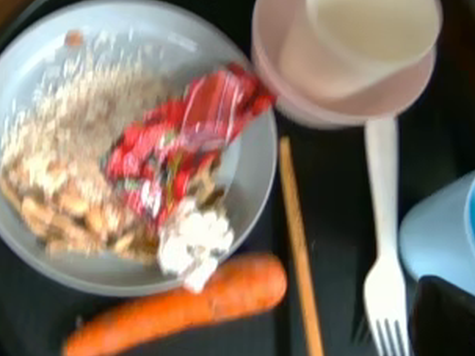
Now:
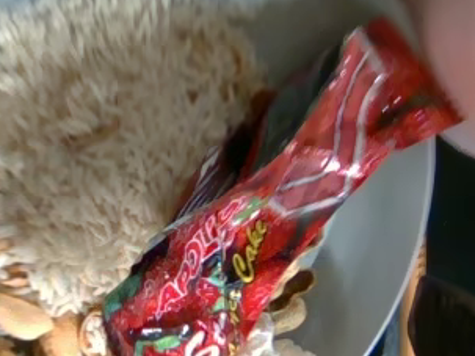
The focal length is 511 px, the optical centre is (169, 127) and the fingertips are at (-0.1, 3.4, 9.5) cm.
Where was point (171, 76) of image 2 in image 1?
[133, 98]
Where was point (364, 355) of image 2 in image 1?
[254, 220]
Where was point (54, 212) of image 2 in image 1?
[83, 152]
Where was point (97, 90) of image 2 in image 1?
[99, 107]
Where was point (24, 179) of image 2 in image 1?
[70, 140]
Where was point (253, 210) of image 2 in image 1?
[168, 138]
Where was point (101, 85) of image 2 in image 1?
[101, 105]
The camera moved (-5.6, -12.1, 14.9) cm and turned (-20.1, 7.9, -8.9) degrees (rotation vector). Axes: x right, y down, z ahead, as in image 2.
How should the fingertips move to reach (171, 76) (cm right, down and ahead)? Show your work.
Same point in image 1: (133, 98)
Lens distortion: small
Without the rotation = (133, 98) rotated by (20.1, -7.9, 8.9) degrees = (75, -108)
Shift in y = -108 - 76 = -184 px
Pixels from centre = -108 - 127 = -235 px
Depth = (focal length × move down - pixels from centre × move ahead) / shift = (511 × (-12.1) - (-235) × 14.9) / (-184) = (-6183.1 - (-3501.5)) / (-184) = -2681.6 / (-184) = 14.6 cm
Right of the camera = (x - centre x) × depth / focal length = (171 - 169) × 14.6 / 511 = 0.1 cm
Down from the camera = (y - centre y) × depth / focal length = (76 - 127) × 14.6 / 511 = -1.5 cm
From the fingertips = (right, down, depth) - fingertips = (0.1, -1.5, 14.6) - (-0.1, 3.4, 9.5) = (0.2, -4.9, 5.1) cm
Between the fingers? no
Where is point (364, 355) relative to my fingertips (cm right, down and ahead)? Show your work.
Same point in image 1: (254, 220)
Lens distortion: small
Without the rotation = (254, 220) rotated by (20.1, -7.9, 8.9) degrees = (181, 46)
Shift in y = 46 - 355 = -309 px
Pixels from centre = 46 - 127 = -81 px
Depth = (focal length × move down - pixels from centre × move ahead) / shift = (511 × (-12.1) - (-81) × 14.9) / (-309) = (-6183.1 - (-1206.9)) / (-309) = -4976.2 / (-309) = 16.1 cm
Right of the camera = (x - centre x) × depth / focal length = (364 - 169) × 16.1 / 511 = 6.1 cm
Down from the camera = (y - centre y) × depth / focal length = (355 - 127) × 16.1 / 511 = 7.2 cm
From the fingertips = (right, down, depth) - fingertips = (6.1, 7.2, 16.1) - (-0.1, 3.4, 9.5) = (6.2, 3.8, 6.6) cm
Between the fingers? no
